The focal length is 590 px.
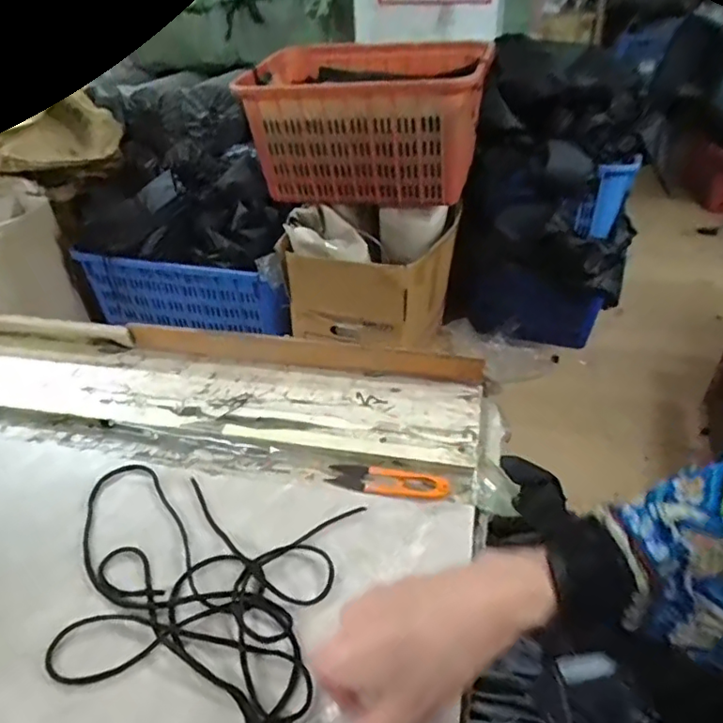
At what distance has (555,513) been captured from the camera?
35.48 inches

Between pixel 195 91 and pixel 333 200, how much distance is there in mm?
651

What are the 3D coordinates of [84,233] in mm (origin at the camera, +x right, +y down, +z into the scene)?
(-789, -366, 1688)

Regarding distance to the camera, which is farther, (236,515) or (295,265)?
(295,265)

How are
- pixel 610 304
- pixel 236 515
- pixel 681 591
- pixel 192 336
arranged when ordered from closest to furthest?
pixel 681 591 → pixel 236 515 → pixel 192 336 → pixel 610 304

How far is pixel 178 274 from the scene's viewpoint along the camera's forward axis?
5.172 feet

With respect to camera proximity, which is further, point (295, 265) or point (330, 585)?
point (295, 265)

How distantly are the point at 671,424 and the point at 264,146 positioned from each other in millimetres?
1191

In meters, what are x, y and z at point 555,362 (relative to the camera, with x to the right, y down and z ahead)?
(0.559, 0.004, 1.705)

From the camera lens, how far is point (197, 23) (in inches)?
73.50

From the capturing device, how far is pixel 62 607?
410 mm

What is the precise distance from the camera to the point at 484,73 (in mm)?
1256

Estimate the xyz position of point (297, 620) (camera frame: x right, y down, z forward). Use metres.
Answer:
(-0.043, 0.174, 0.399)

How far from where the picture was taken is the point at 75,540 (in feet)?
1.490

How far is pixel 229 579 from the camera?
0.427 meters

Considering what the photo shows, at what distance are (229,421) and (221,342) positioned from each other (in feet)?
0.340

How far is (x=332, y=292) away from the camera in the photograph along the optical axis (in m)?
1.407

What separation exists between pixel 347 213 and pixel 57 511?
1.129 metres

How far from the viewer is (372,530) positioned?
0.457 metres

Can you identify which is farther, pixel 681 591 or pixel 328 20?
pixel 328 20

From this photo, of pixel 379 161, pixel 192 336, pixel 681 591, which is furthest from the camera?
pixel 379 161

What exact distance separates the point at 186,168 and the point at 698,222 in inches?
73.67

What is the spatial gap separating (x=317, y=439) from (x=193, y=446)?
112mm
